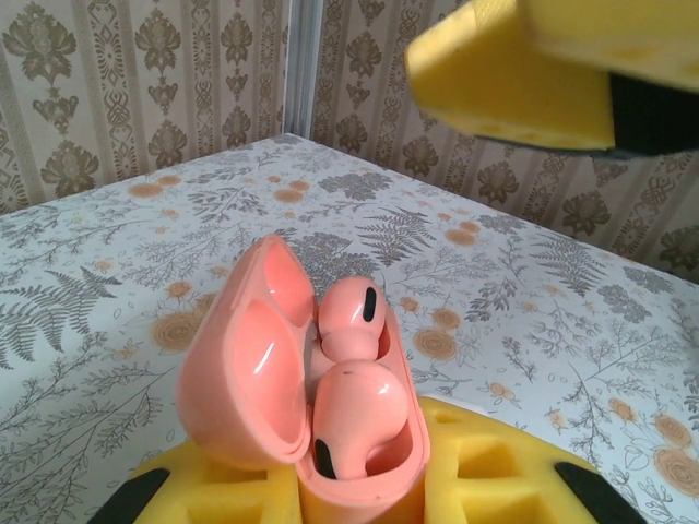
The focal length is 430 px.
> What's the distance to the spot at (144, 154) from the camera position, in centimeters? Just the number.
58.4
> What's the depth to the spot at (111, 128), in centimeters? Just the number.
52.8
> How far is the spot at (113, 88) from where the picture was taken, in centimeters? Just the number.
51.0
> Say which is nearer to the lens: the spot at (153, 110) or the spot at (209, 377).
spot at (209, 377)
